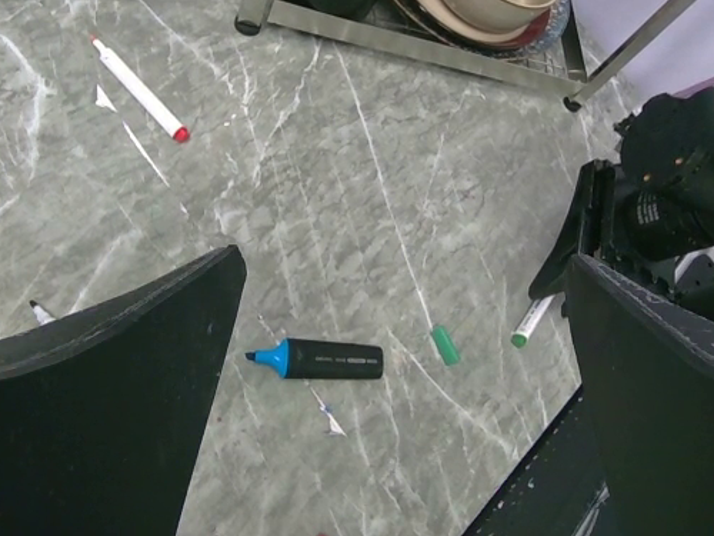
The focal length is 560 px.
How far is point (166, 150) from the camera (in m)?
0.43
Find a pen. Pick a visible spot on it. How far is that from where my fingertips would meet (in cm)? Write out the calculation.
Where the fingertips would meet: pixel (402, 264), depth ~ 14.9 cm
Pen: pixel (139, 90), depth ~ 43.5 cm
Forward = object depth - fingertip depth = 43.5 - 14.9 = 28.6 cm
Right of the fingertips ~ -21.8 cm
Down from the fingertips ~ -10.2 cm
Total distance = sqrt(forward**2 + right**2 + down**2) = sqrt(28.6**2 + (-21.8)**2 + (-10.2)**2) = 37.4 cm
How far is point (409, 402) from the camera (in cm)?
42.4
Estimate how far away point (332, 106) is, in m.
0.52
